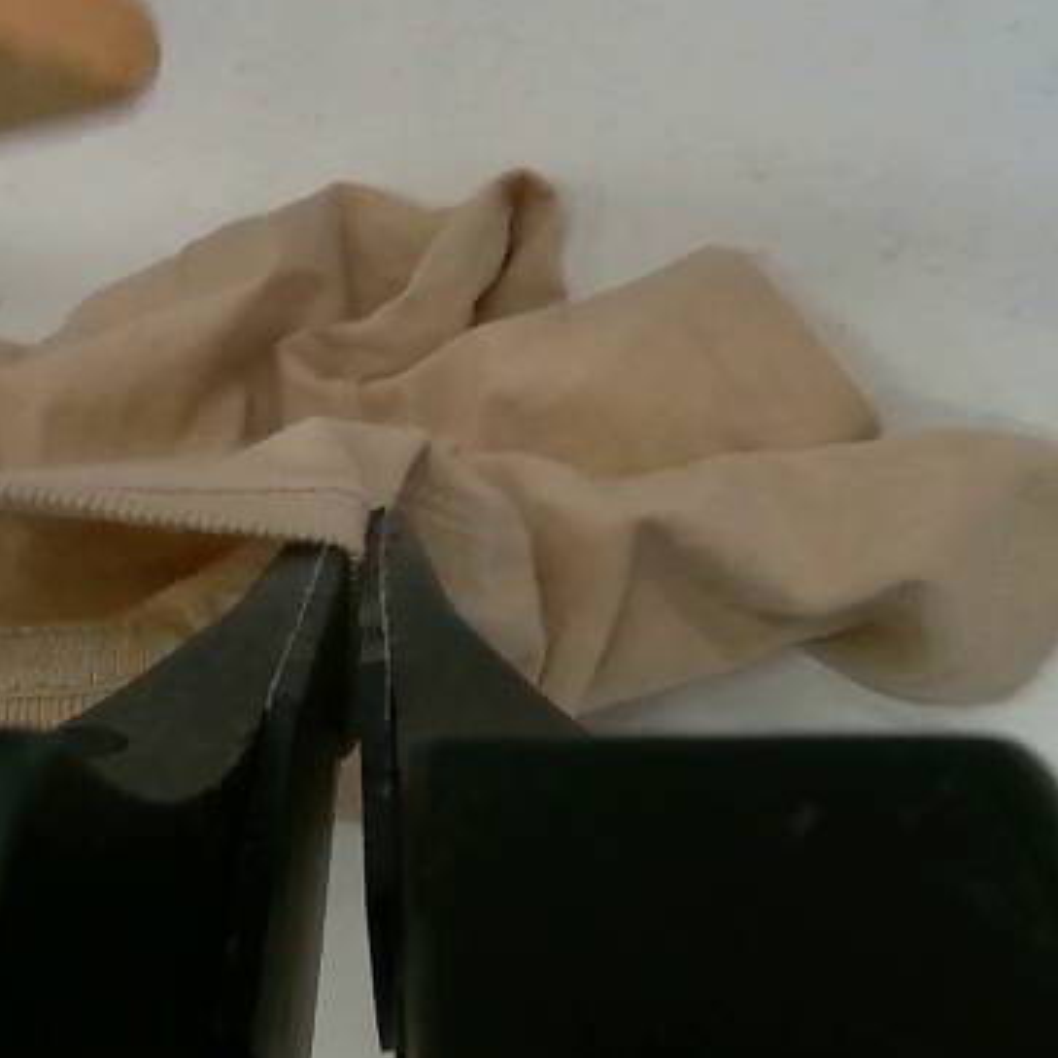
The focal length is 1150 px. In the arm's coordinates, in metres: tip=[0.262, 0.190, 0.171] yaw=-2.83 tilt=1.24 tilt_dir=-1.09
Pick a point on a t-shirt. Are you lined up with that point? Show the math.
T-shirt: pixel (642, 453)
Going straight down, the gripper lands at: (597, 631)
Error right in the picture ≈ 0.005 m
Error up in the picture ≈ 0.044 m
Picture right, in the arm's axes = (cos(yaw), sin(yaw)) = (cos(-2.83), sin(-2.83)) = (-0.952, -0.307)
Picture up, in the arm's axes = (-sin(yaw), cos(yaw)) = (0.307, -0.952)
Move = error right · picture right + error up · picture up = 0.005 · (-0.952, -0.307) + 0.044 · (0.307, -0.952) = (0.009, -0.043) m
Target = tip + move = (0.262, 0.190) + (0.009, -0.043) = (0.271, 0.147) m
Distance to move = √(0.009² + (-0.043)²) = 0.044 m
Lined up (within 0.02 m)? 0.044 ≥ 0.02, so no
